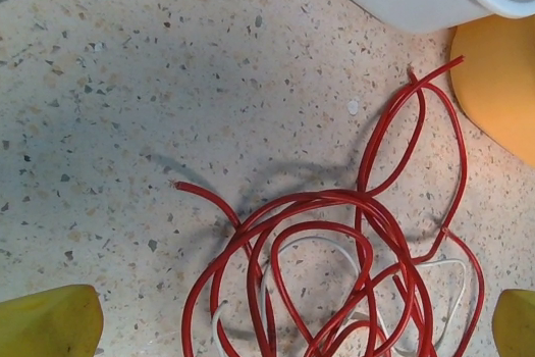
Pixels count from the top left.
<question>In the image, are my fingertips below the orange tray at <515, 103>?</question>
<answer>Yes.</answer>
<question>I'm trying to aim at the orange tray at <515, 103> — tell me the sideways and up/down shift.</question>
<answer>Right 0.115 m and up 0.007 m.</answer>
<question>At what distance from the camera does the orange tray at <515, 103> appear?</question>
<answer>0.207 m.</answer>
